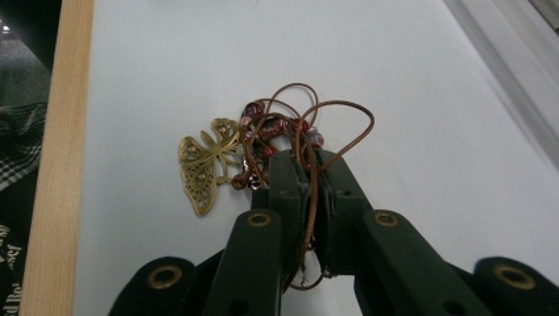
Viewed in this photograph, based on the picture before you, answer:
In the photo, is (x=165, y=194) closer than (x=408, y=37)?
Yes

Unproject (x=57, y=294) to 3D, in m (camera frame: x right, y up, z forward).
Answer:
(-0.097, -0.060, 0.125)

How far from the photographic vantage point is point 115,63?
0.160 m

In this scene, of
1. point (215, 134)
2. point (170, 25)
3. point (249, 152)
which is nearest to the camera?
point (249, 152)

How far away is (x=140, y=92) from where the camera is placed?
154 millimetres

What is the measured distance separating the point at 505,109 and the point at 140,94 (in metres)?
0.199

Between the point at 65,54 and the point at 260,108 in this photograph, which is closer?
the point at 260,108

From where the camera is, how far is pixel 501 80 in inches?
6.44

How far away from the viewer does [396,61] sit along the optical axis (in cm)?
16.7

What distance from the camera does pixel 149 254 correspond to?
121 mm

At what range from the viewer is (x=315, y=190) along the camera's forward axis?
0.089 m

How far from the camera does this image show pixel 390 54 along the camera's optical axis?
0.169m

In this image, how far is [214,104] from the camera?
152 millimetres

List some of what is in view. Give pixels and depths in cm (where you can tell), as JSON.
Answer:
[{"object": "brass butterfly pendant", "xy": [205, 162], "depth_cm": 13.6}, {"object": "necklace", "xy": [290, 134]}]

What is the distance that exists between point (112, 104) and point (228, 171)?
0.249ft

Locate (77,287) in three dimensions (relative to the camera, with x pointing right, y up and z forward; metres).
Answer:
(-0.083, -0.053, 0.116)

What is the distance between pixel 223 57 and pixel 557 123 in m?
0.186

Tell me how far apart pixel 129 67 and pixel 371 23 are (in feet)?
0.482
